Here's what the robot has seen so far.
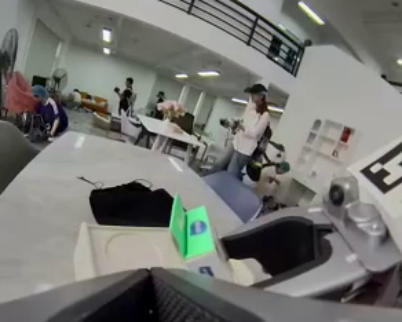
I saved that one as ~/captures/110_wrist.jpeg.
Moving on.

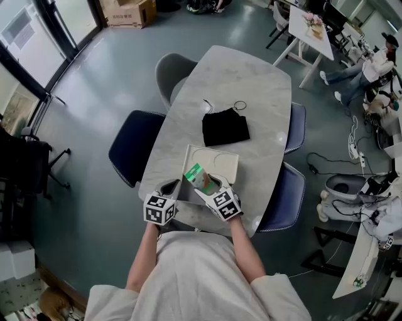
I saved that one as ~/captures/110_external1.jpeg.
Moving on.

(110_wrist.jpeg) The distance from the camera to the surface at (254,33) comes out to 3.9 metres.
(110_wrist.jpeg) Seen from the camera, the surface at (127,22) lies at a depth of 3.3 metres.
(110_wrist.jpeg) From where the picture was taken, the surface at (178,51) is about 4.2 metres away.
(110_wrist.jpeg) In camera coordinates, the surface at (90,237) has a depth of 0.2 metres.
